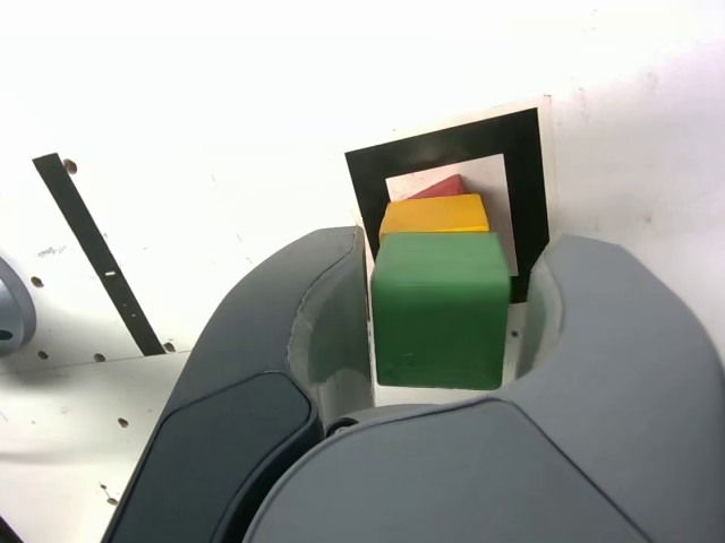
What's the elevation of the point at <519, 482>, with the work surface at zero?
Its height is 197 millimeters.
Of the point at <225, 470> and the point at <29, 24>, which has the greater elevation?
The point at <225, 470> is higher.
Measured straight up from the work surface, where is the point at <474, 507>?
It's 200 millimeters up.
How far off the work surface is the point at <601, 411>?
Its height is 186 millimeters.
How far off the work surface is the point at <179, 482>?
It's 198 millimeters up.
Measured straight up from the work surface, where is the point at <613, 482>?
Its height is 196 millimeters.
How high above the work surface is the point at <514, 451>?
Its height is 193 millimeters.
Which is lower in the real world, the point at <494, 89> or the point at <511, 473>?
The point at <494, 89> is lower.
